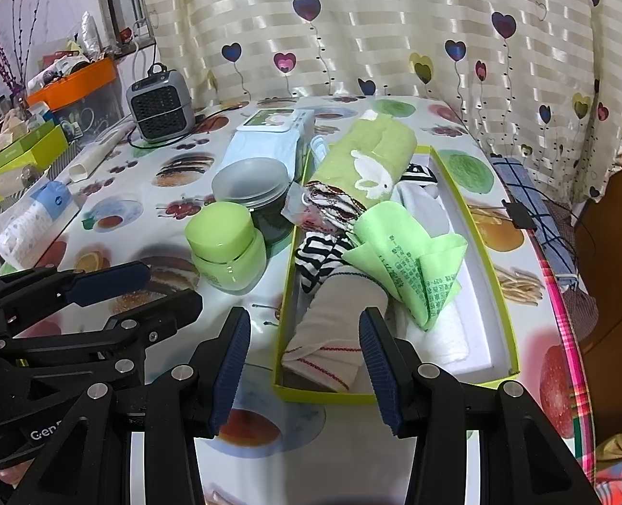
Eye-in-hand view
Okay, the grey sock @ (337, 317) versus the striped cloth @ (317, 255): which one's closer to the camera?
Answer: Pretty sure it's the grey sock.
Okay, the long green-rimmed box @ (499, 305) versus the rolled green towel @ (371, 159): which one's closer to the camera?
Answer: Pretty sure it's the long green-rimmed box.
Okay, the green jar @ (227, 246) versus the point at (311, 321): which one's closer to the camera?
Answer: Pretty sure it's the point at (311, 321).
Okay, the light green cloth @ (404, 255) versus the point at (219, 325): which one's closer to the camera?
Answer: Pretty sure it's the light green cloth @ (404, 255).
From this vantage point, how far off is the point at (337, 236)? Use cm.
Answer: It's roughly 21.9cm from the lens.
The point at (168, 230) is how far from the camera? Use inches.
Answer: The point at (168, 230) sits about 11.9in away.
